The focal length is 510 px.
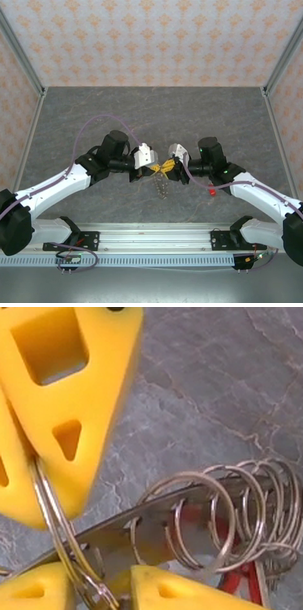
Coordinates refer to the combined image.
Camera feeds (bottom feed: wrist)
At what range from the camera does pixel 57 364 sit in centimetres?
8.9

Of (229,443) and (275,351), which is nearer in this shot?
(229,443)

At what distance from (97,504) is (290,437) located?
122 millimetres

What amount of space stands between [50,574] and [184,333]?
12.25 inches

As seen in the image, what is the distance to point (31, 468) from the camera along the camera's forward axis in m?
0.081

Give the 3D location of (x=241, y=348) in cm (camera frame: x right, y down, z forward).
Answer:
(6.3, -7.8, 35.9)

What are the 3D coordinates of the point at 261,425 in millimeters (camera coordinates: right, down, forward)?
(67, -21, 320)

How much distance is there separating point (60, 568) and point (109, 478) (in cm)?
22.0

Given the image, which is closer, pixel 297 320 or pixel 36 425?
pixel 36 425

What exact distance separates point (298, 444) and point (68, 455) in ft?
0.810

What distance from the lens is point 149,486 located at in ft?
0.991

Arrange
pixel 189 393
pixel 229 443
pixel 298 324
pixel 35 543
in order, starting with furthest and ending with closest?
pixel 298 324, pixel 189 393, pixel 229 443, pixel 35 543

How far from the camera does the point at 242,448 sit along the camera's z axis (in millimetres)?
311

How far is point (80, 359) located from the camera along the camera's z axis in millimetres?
91

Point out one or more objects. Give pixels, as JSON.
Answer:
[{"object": "keys", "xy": [251, 514]}]

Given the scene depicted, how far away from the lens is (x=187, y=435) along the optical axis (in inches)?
12.63

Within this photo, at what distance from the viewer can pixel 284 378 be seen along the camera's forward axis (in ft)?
1.113

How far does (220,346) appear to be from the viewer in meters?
0.362
